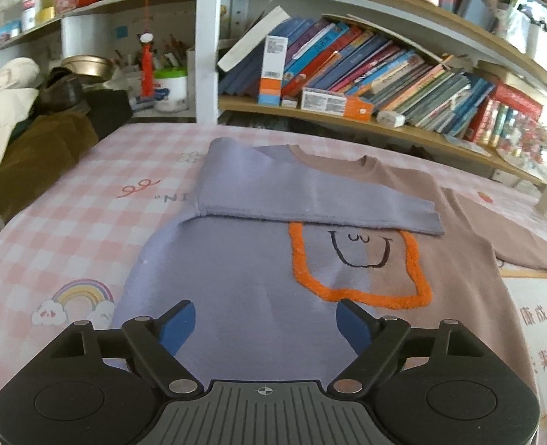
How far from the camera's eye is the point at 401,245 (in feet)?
0.910

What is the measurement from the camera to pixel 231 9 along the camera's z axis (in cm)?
58.7

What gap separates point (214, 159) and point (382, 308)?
0.858 ft

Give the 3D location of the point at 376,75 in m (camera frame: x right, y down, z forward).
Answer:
(0.219, -0.314, 0.513)

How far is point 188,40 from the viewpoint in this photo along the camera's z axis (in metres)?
0.643

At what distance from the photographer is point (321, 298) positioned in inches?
8.47

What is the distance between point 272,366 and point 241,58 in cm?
47.6

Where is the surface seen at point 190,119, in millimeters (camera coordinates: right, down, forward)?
(-187, -236, 593)

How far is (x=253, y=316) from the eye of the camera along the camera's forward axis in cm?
19.7

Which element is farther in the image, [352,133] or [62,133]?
[352,133]

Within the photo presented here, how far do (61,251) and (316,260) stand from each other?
0.847 feet

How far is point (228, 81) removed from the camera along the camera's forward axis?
0.551 m

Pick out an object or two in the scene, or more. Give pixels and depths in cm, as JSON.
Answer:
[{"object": "sweater", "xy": [251, 278], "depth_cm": 22.5}]

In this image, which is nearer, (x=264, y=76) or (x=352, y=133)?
(x=264, y=76)

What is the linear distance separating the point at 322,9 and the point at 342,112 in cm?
34.0

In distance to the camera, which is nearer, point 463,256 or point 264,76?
point 463,256

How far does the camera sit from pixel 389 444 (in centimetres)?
3.8

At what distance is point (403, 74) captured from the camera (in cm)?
51.5
